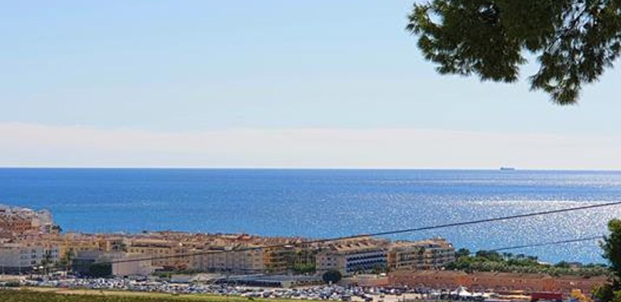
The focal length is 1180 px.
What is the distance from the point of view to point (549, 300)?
76308 mm

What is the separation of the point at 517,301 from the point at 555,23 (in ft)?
227

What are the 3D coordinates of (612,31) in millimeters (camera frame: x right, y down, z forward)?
(2314, -915, 9100)

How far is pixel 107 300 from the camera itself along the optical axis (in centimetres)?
7157

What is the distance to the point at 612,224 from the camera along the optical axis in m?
26.5

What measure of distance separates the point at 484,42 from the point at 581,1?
74 cm

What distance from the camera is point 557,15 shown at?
27.0 feet

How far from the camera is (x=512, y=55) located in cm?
872

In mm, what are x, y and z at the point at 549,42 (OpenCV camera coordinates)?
(1751, -793, 8689)

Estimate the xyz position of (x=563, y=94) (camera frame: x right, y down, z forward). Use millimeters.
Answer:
(1987, -444, 9312)

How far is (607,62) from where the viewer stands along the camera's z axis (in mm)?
9284

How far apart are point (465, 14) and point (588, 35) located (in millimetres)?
1088

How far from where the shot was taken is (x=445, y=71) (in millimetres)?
8954

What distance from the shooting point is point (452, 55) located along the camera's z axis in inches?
348

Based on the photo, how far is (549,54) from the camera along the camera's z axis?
9.00 metres
